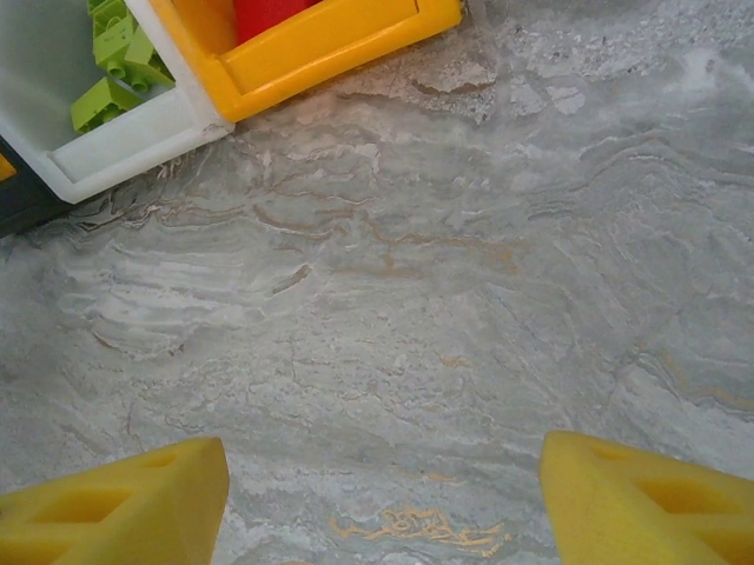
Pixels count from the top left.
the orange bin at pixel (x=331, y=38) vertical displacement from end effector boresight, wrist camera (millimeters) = up 83
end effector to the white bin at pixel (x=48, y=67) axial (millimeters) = 243
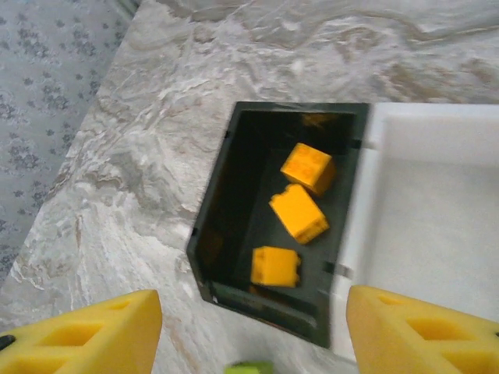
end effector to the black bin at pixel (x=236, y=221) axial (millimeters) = 182
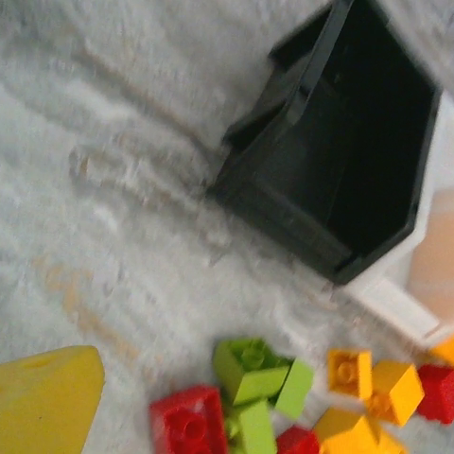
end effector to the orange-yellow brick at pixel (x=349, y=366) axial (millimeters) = 134
